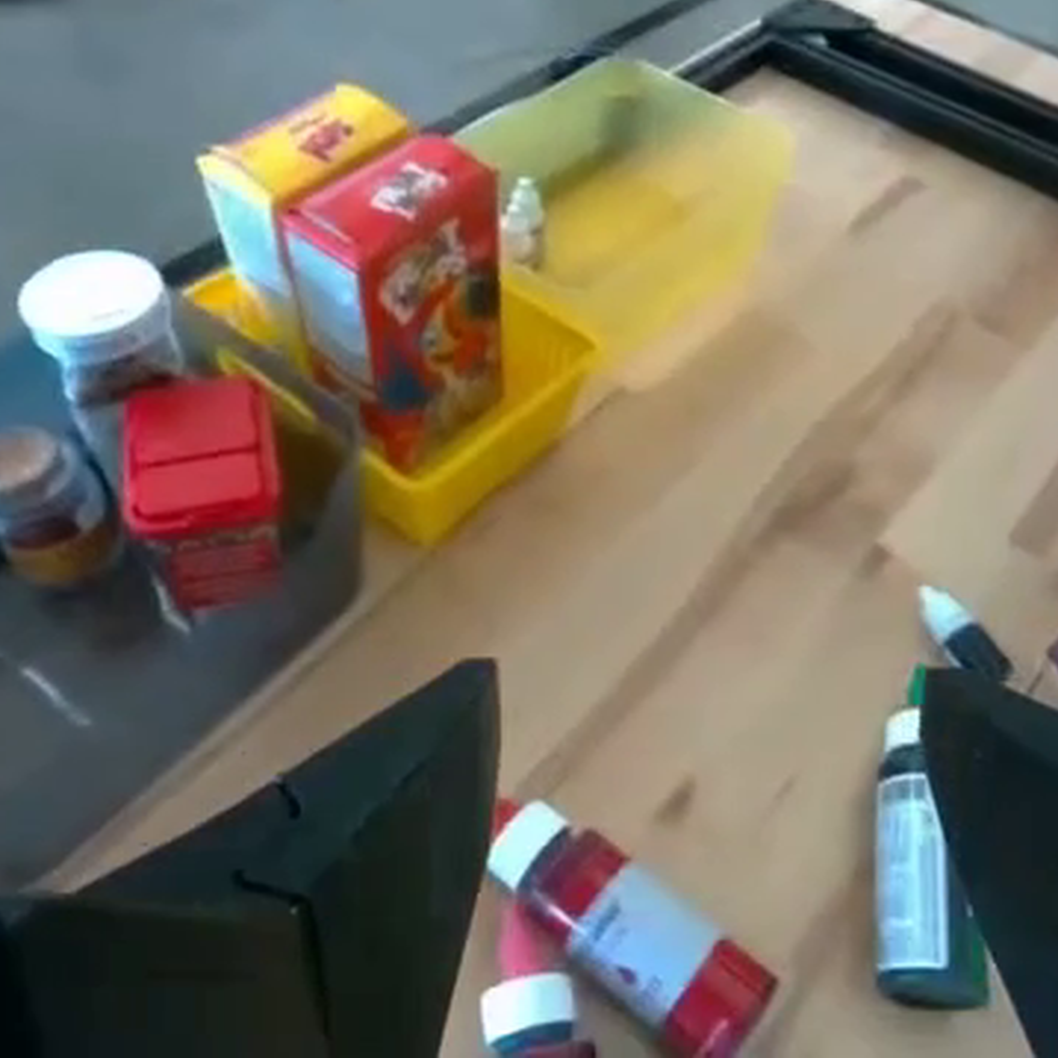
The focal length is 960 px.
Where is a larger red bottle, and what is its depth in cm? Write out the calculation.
Pixel: (640, 941)
Edge pixels: (584, 968), (655, 882)
Size in pixels = √((655 − 584)² + (968 − 882)²) = 112 px
True size ≈ 3.3 cm
Distance = focal length × true size / size in pixels = 960 × 3.3 / 112 = 28.3 cm
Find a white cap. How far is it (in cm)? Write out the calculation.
Pixel: (537, 823)
Edge pixels: (493, 877), (552, 808)
Size in pixels = √((552 − 493)² + (877 − 808)²) = 91 px
True size ≈ 2.8 cm
Distance = focal length × true size / size in pixels = 960 × 2.8 / 91 = 29.5 cm
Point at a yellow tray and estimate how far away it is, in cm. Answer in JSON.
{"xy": [419, 502], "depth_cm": 36.6}
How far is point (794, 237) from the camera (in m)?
0.56
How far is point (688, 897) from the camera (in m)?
0.32
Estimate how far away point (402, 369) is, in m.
0.38
